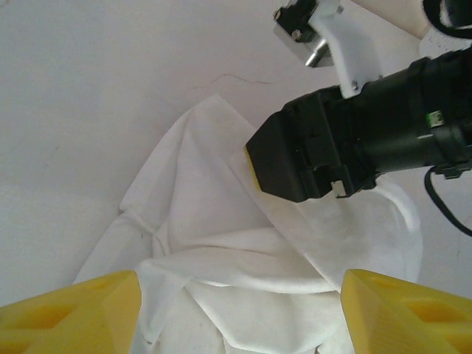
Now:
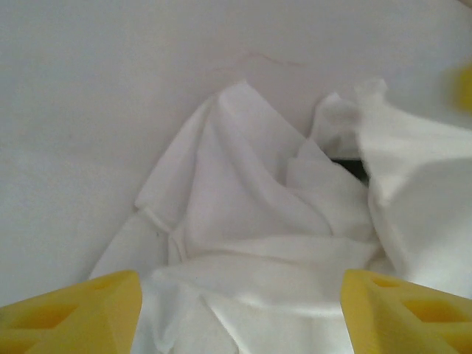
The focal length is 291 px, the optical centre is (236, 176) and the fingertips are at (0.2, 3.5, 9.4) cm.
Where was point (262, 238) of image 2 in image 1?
[240, 230]
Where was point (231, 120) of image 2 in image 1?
[208, 129]
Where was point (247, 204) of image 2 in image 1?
[225, 204]
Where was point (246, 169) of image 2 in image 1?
[223, 171]
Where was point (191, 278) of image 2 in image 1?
[176, 267]
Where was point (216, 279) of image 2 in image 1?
[199, 265]
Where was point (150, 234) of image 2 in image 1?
[134, 235]
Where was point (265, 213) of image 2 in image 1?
[242, 210]
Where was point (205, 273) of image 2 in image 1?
[189, 261]
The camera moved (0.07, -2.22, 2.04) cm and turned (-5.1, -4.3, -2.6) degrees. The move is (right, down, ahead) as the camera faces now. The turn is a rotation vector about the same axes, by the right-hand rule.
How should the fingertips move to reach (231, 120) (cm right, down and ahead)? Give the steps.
Match in image 1: (208, 129)
Lens distortion: small
With the camera's turn undone = (208, 129) rotated by (5.1, 4.3, 2.6) degrees = (232, 101)
Disparity in y = 101 - 120 = -19 px
Pixels from centre = 101 - 176 = -75 px
Depth = (focal length * move down - pixels from centre * move ahead) / disparity = (291 * (-2.22) - (-75) * 2.04) / (-19) = (-646.02 - (-153)) / (-19) = -493.02 / (-19) = 25.9 cm
Right of the camera = (x - centre x) * depth / focal length = (231 - 236) * 25.9 / 291 = -0.4 cm
Down from the camera = (y - centre y) * depth / focal length = (120 - 176) * 25.9 / 291 = -5.0 cm
Offset = (right, down, depth) - fingertips = (-0.4, -5.0, 25.9) - (0.2, 3.5, 9.4) = (-0.6, -8.5, 16.5) cm
If I closed now, would that point be between the fingertips? no
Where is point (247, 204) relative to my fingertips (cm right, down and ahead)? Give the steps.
Match in image 1: (225, 204)
Lens distortion: small
With the camera's turn undone = (225, 204) rotated by (5.1, 4.3, 2.6) degrees = (246, 178)
Disparity in y = 178 - 204 = -26 px
Pixels from centre = 178 - 176 = 2 px
Depth = (focal length * move down - pixels from centre * move ahead) / disparity = (291 * (-2.22) - 2 * 2.04) / (-26) = (-646.02 - 4.08) / (-26) = -650.1 / (-26) = 25.0 cm
Right of the camera = (x - centre x) * depth / focal length = (247 - 236) * 25.0 / 291 = 0.9 cm
Down from the camera = (y - centre y) * depth / focal length = (204 - 176) * 25.0 / 291 = 2.4 cm
Offset = (right, down, depth) - fingertips = (0.9, 2.4, 25.0) - (0.2, 3.5, 9.4) = (0.7, -1.1, 15.6) cm
If I closed now, would that point be between the fingertips? no
